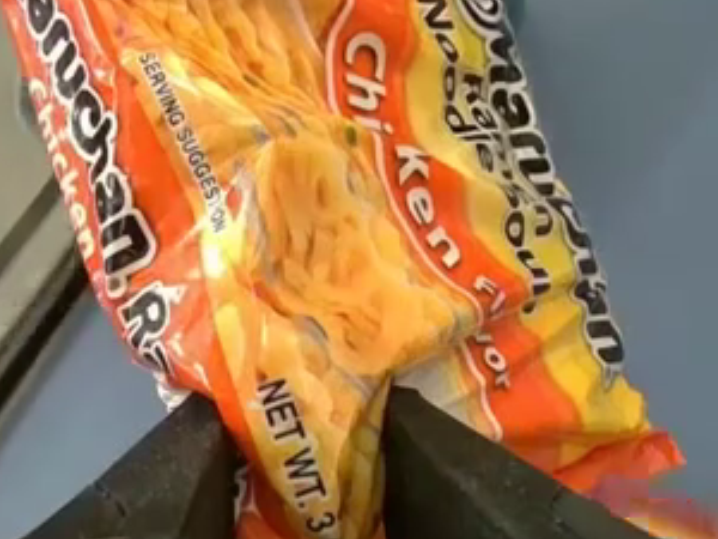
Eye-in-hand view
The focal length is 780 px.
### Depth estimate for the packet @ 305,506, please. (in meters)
0.090

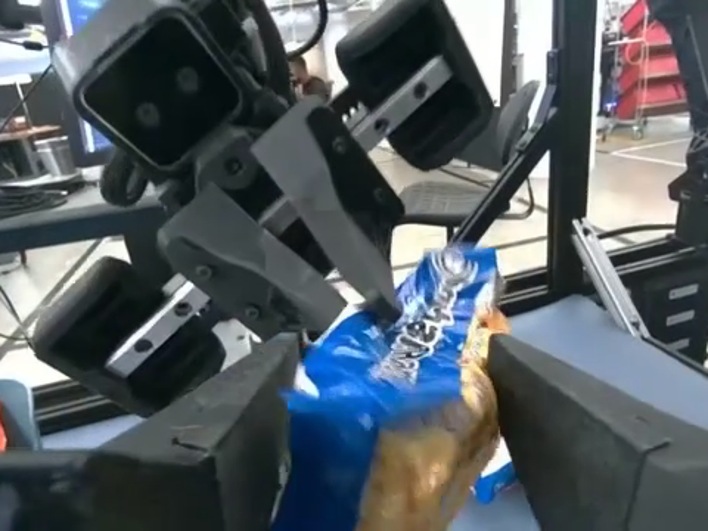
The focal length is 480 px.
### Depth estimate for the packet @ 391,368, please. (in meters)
0.098

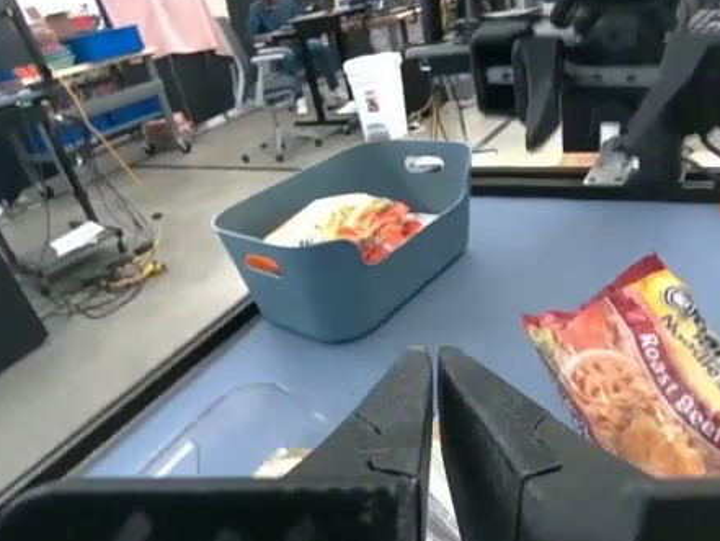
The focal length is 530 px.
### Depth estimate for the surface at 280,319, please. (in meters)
0.555

